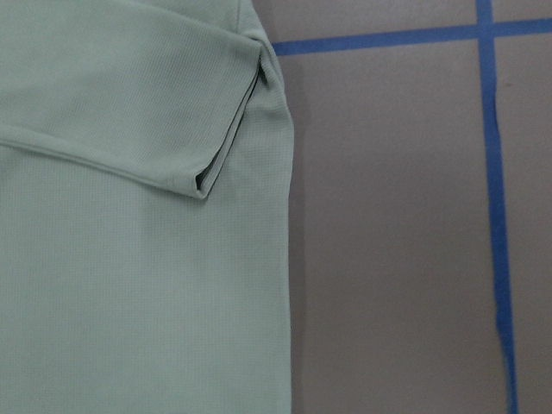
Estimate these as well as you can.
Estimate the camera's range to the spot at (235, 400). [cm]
26.4
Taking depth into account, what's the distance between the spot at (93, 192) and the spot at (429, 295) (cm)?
23.9
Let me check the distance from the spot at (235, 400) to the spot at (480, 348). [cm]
16.0
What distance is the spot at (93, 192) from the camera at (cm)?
28.6
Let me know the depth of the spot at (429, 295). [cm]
25.3
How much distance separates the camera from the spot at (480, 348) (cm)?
24.6
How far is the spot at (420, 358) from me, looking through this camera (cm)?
25.0
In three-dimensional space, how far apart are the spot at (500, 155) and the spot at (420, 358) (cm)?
13.8
